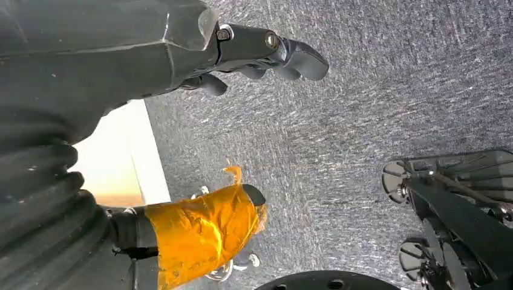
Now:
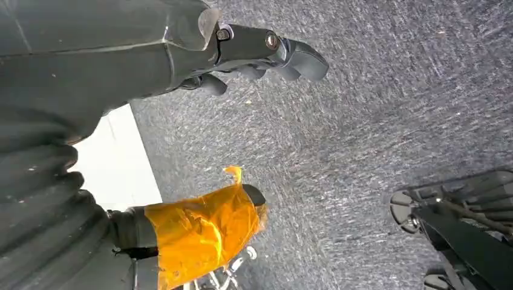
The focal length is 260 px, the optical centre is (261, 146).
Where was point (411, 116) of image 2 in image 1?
[420, 86]
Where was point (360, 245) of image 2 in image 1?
[346, 209]
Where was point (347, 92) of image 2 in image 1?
[358, 54]
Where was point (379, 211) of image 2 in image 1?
[370, 179]
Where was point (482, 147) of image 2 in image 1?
[486, 125]
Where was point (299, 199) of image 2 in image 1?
[293, 159]
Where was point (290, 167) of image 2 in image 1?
[287, 126]
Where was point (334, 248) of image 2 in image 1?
[320, 210]
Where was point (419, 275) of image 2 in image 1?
[397, 241]
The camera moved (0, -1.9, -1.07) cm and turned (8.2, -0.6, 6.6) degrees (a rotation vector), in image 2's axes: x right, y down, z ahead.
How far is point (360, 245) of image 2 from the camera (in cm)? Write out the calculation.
Match in image 1: (346, 209)
Lens distortion: small
Without the rotation = (346, 209) rotated by (-8.2, 0.6, -6.6) degrees = (362, 239)
Shift in y = 239 - 245 = -6 px, too small to triangulate
Depth by eye ≈ 62.3 cm
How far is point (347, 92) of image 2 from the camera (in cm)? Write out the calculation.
Match in image 1: (358, 54)
Lens distortion: small
Without the rotation = (358, 54) rotated by (-8.2, 0.6, -6.6) degrees = (348, 84)
Shift in y = 84 - 92 = -8 px, too small to triangulate
Depth by eye ≈ 58.3 cm
